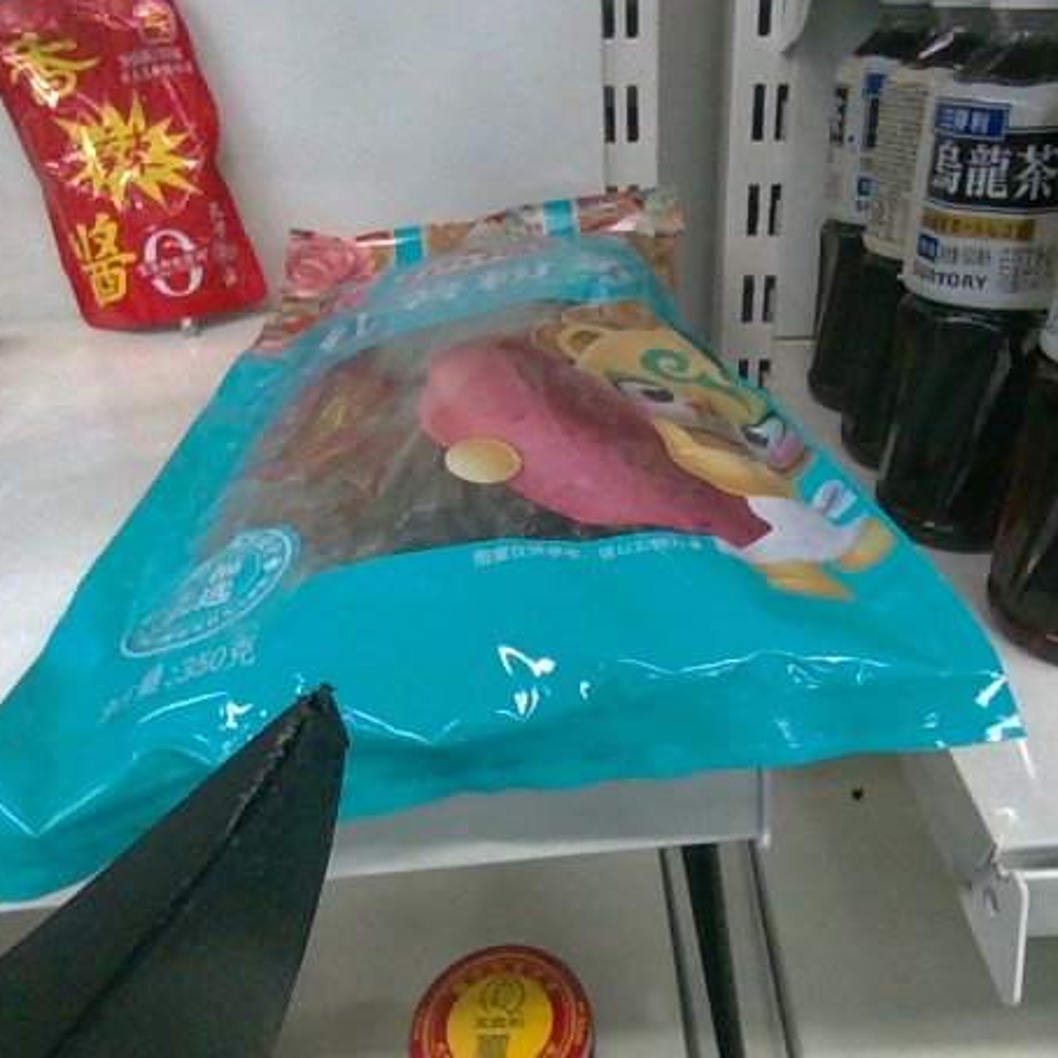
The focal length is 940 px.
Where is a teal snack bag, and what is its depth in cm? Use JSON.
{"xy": [525, 567], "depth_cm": 20.6}
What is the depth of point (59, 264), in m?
0.472
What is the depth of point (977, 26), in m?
0.346
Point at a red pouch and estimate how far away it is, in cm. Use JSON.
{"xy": [103, 152], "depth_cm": 43.2}
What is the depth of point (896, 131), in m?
0.374
